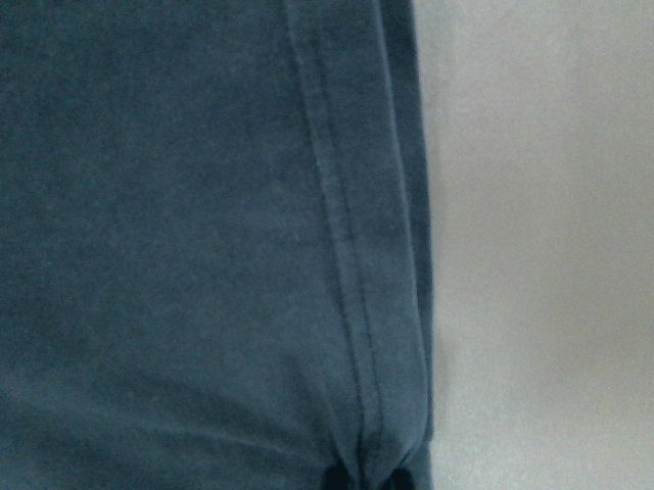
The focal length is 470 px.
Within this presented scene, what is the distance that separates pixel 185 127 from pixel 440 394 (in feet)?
0.353

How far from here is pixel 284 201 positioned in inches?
5.04

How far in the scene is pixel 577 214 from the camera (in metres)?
0.138

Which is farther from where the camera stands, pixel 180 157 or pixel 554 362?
pixel 554 362

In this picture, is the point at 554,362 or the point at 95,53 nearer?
the point at 95,53

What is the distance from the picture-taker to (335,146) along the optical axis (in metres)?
0.125

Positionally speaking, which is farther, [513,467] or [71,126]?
[513,467]

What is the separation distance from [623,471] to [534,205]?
0.097 m

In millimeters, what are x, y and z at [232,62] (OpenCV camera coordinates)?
(-25, -47, 122)

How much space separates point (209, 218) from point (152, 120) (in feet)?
0.096

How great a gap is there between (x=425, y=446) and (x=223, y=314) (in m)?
0.074

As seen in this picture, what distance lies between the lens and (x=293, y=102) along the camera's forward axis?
0.408ft

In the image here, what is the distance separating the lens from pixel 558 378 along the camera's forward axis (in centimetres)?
14.8

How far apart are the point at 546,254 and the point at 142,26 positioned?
0.127 meters

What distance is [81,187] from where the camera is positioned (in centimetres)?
12.7

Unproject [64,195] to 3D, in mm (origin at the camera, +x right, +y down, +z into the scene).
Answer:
(-71, -13, 127)

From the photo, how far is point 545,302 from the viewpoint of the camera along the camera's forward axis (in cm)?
14.3

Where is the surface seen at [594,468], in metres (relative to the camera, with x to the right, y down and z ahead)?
(0.088, 0.074, 0.155)

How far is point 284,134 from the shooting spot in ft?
0.411

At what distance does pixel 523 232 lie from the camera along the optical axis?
0.138 metres
